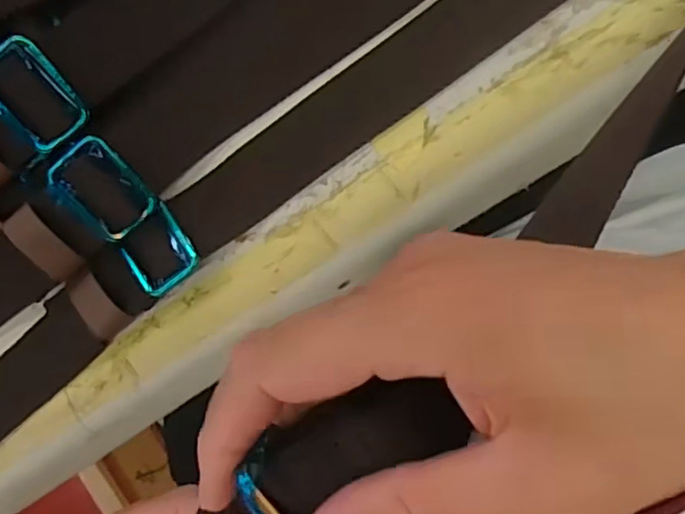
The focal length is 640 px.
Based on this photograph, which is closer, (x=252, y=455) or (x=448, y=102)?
(x=252, y=455)

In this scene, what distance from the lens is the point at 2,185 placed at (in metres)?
0.288

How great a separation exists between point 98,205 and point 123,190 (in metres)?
0.013

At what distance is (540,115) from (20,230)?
9.47 inches

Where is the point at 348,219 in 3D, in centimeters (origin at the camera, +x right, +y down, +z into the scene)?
(0.3, -1.7, 30.1)

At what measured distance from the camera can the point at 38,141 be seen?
10.66 inches

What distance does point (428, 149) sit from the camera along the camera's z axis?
0.298 metres

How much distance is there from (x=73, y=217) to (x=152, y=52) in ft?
0.272

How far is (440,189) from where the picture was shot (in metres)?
0.298

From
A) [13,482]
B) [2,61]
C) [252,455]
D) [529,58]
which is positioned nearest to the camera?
[252,455]

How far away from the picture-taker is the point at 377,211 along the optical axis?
300mm

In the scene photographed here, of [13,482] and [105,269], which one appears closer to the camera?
[105,269]

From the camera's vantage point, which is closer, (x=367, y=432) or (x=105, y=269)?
(x=367, y=432)

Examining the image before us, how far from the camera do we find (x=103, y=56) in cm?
27.9

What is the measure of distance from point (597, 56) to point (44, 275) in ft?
0.890

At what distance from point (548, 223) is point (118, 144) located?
0.191m

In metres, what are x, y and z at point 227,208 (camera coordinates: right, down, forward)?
(-0.057, -0.024, 0.312)

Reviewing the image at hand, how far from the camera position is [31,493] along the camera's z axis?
358 mm

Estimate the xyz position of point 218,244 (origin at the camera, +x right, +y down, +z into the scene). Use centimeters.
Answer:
(-6.1, -0.6, 31.2)

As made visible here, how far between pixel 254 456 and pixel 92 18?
0.207 meters

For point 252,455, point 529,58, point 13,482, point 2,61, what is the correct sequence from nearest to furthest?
1. point 252,455
2. point 2,61
3. point 529,58
4. point 13,482

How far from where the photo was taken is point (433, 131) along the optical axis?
29.7 centimetres

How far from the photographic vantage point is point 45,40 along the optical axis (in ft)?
0.876
